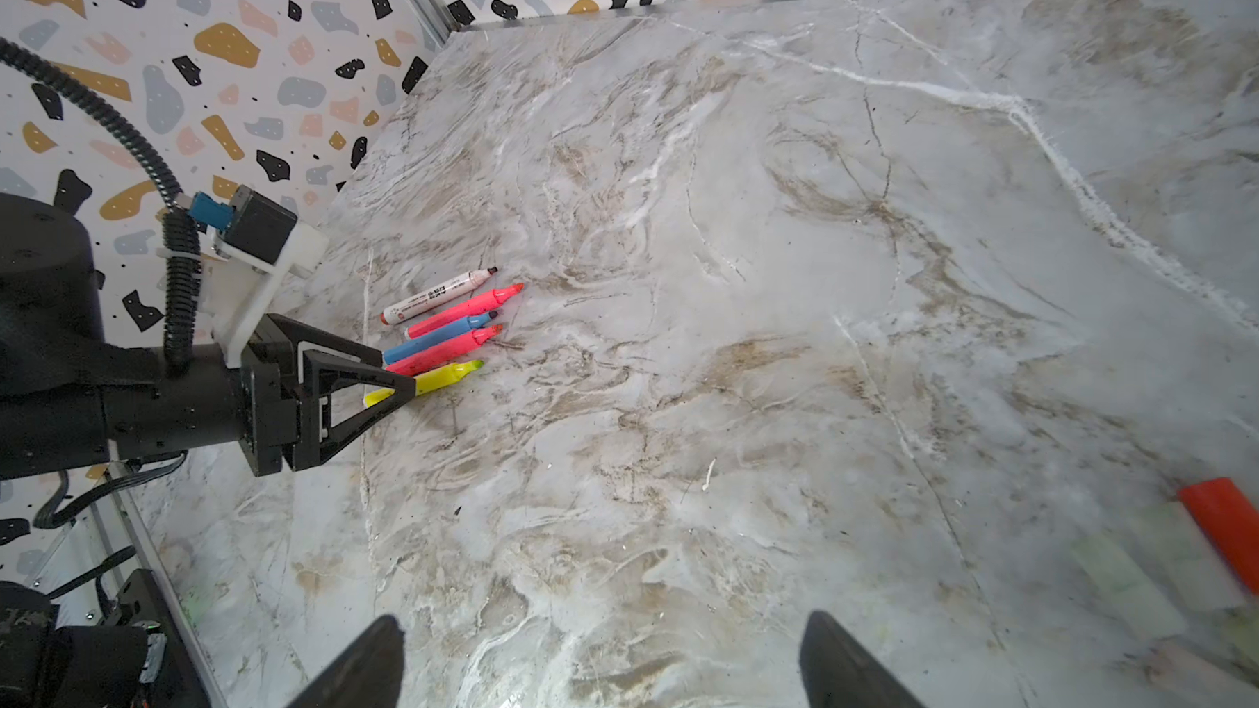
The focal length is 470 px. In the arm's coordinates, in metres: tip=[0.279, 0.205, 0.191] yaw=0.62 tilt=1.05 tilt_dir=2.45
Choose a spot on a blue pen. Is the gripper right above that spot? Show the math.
Blue pen: pixel (467, 324)
Where the gripper would land: (742, 651)
Gap right in the image ≈ -0.190 m
Gap up in the image ≈ 0.231 m
Image right, in the arm's axes = (cos(yaw), sin(yaw)) = (cos(0.62), sin(0.62)) = (0.814, 0.581)
Image up, in the arm's axes = (-sin(yaw), cos(yaw)) = (-0.581, 0.814)
Move = gap right * image right + gap up * image up = -0.190 * (0.814, 0.581) + 0.231 * (-0.581, 0.814) = (-0.289, 0.078) m
New position = tip + move = (0.279, 0.205) + (-0.289, 0.078) = (-0.010, 0.283) m
Distance to move = sqrt((-0.289)^2 + 0.078^2) = 0.299 m
Lined up (within 0.02 m)? 0.299 >= 0.02, so no
